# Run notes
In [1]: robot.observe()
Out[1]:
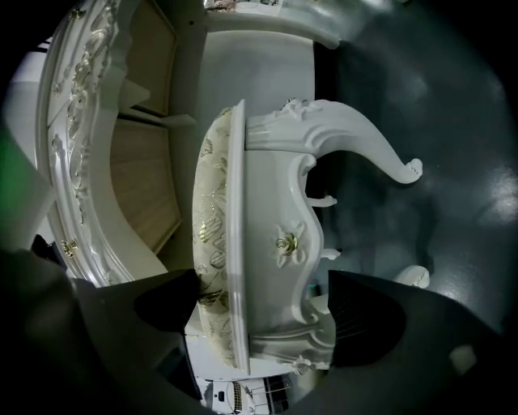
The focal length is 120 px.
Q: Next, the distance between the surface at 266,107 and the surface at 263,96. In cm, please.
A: ~5.1 cm
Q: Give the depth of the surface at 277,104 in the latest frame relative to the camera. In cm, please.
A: Somewhere near 34.4 cm.
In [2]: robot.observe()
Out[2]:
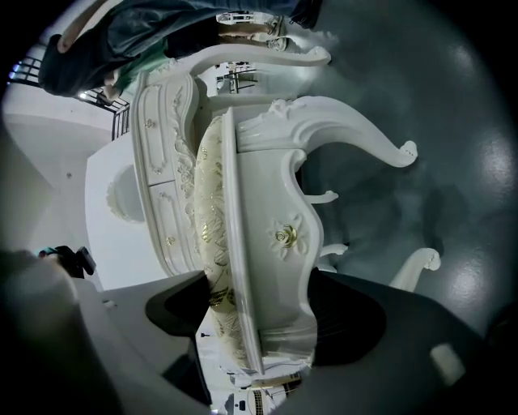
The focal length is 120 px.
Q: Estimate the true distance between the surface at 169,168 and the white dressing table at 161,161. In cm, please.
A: Best guess: 3.8 cm.
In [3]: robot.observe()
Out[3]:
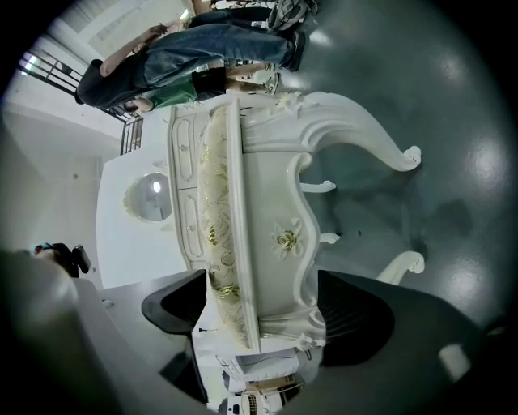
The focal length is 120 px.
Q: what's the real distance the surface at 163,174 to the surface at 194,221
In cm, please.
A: Around 70.8 cm.
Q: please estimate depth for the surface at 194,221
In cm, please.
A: The depth is 56.6 cm.
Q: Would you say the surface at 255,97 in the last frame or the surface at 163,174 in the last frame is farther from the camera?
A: Looks like the surface at 163,174 in the last frame.
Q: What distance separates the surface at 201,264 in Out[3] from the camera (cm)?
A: 60.8 cm, roughly.
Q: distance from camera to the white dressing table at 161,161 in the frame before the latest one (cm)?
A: Its depth is about 31.8 cm.
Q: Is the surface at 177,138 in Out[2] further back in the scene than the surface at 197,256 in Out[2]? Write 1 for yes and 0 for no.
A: 0
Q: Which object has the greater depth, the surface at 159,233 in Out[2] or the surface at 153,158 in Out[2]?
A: The surface at 159,233 in Out[2] is the more distant one.
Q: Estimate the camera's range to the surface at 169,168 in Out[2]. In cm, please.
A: 32.9 cm.
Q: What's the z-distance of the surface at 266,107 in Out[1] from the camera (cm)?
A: Around 34.6 cm.
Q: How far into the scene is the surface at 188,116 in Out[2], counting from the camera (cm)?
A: It's roughly 28.9 cm from the lens.
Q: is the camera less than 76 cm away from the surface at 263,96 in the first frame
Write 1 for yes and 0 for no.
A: 1
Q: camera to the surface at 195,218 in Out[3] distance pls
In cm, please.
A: 56.7 cm.
